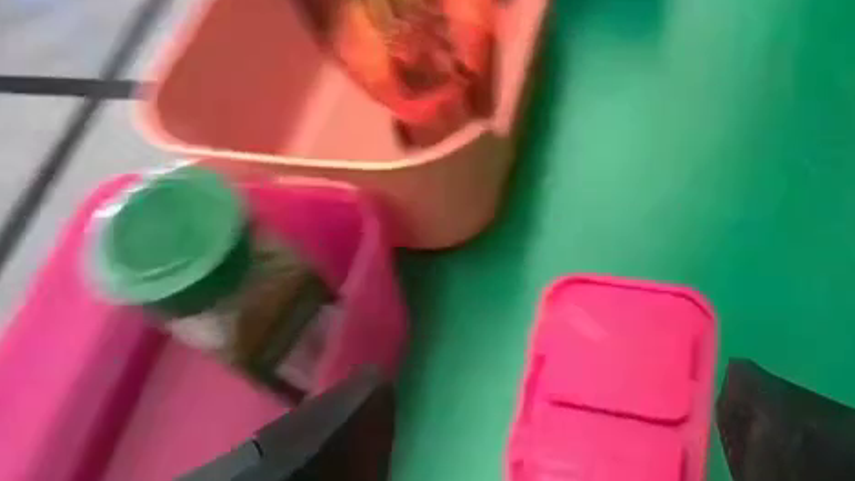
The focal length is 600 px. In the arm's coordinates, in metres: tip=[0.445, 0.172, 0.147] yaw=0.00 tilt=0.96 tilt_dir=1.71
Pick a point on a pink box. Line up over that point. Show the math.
Pink box: at (614, 403)
Going straight down, the gripper lands at: (576, 466)
Gap right in the image ~ 0.011 m
Gap up in the image ~ 0.015 m
Image right, in the arm's axes = (cos(yaw), sin(yaw)) = (cos(0.00), sin(0.00)) = (1.000, 0.000)
Image up, in the arm's axes = (-sin(yaw), cos(yaw)) = (0.000, 1.000)
Move = gap right * image right + gap up * image up = 0.011 * (1.000, 0.000) + 0.015 * (0.000, 1.000) = (0.011, 0.015) m
Target = tip + move = (0.445, 0.172) + (0.011, 0.015) = (0.456, 0.187) m
Length of the move = sqrt(0.011**2 + 0.015**2) = 0.019 m
Already lined up (within 0.02 m)? 0.019 < 0.02, so yes
